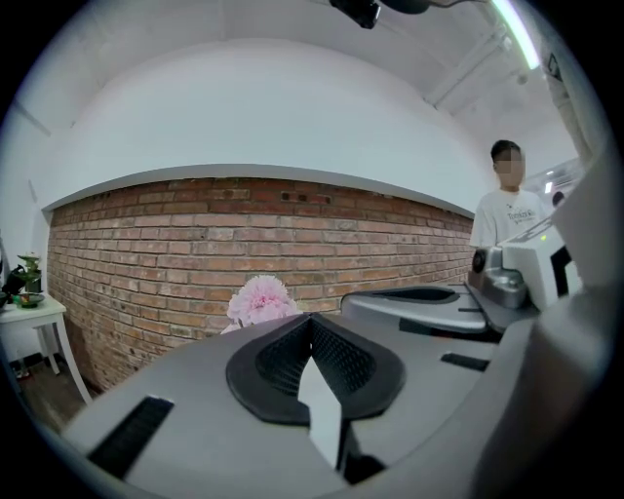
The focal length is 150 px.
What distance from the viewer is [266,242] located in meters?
0.57

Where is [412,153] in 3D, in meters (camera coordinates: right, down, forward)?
(0.555, -0.509, 0.627)

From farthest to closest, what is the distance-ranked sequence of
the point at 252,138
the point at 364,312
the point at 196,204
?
the point at 196,204
the point at 252,138
the point at 364,312

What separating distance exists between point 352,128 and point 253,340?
0.79m

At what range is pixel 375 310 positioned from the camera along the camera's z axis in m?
0.09

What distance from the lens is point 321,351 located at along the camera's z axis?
9.3cm

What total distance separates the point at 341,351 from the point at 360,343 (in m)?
0.01

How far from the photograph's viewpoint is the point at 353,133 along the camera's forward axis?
1.798 ft

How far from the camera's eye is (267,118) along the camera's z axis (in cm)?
47.2

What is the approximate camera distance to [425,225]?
31.75 inches

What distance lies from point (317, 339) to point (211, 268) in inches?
22.58

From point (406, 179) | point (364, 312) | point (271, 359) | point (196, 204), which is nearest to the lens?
point (271, 359)

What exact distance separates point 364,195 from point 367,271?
0.38 metres

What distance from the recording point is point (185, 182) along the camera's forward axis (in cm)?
51.5

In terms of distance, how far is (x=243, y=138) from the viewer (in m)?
0.45

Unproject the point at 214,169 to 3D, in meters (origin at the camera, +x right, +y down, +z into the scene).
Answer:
(-0.360, -0.289, 0.451)

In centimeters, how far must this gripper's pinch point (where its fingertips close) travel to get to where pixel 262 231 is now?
52.2

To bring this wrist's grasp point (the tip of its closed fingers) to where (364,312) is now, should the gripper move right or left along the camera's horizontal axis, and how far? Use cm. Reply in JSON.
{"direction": "right", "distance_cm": 2.9}

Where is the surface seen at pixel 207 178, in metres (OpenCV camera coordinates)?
(-0.460, -0.302, 0.540)

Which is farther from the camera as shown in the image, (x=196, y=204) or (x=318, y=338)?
(x=196, y=204)

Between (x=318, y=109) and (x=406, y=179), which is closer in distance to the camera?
(x=318, y=109)

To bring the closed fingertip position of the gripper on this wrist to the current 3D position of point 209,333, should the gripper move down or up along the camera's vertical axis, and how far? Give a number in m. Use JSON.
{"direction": "down", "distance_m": 0.297}

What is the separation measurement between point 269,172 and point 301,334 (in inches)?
22.45

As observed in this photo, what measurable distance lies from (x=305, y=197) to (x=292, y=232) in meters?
0.17

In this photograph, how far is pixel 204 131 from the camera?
41.3cm

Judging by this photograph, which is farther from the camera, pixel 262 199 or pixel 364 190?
pixel 364 190

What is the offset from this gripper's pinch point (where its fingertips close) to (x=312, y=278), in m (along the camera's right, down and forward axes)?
(-0.002, 0.077, 0.489)
